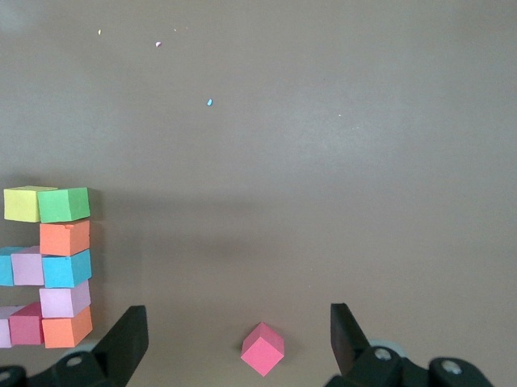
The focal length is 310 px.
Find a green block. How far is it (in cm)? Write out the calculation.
Position in the image: (67, 205)
Edges: (62, 190), (65, 221)
Span in the image = √((65 - 62)² + (221 - 190)²) = 31 px
True span ≈ 5.9 cm
Distance from the camera = focal length × true span / span in the image = 310 × 5.9 / 31 = 59.0 cm
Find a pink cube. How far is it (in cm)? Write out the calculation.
Position in the image: (262, 347)
Edges: (249, 364), (276, 333)
Span in the image = √((276 - 249)² + (364 - 333)²) = 41 px
True span ≈ 8.0 cm
Distance from the camera = focal length × true span / span in the image = 310 × 8.0 / 41 = 60.5 cm
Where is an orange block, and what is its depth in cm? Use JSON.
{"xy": [61, 332], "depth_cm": 60.3}
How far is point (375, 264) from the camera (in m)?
0.620
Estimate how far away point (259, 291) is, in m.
0.638
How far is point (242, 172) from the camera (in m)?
0.613
